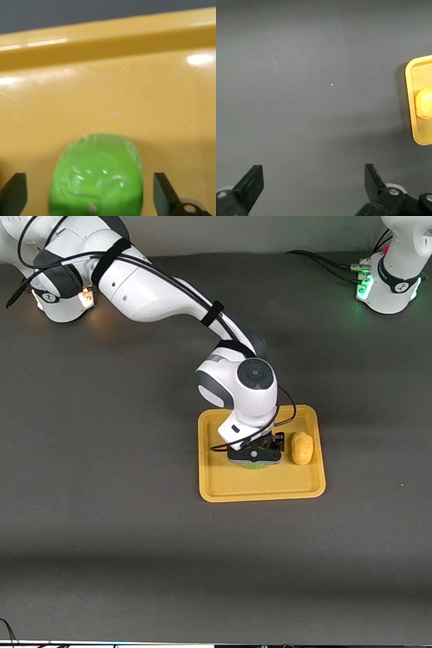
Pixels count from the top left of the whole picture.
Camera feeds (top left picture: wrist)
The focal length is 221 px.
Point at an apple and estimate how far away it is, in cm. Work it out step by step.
Position in the image: (95, 185)
Endpoints: (50, 186), (142, 186)
Apparent size = 142 - 50 = 92 px
True size ≈ 5.6 cm
Distance from the camera = focal length * true size / apparent size = 221 * 5.6 / 92 = 13.5 cm
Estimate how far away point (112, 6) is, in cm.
19.8
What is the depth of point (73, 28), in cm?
17.6
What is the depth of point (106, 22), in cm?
17.5
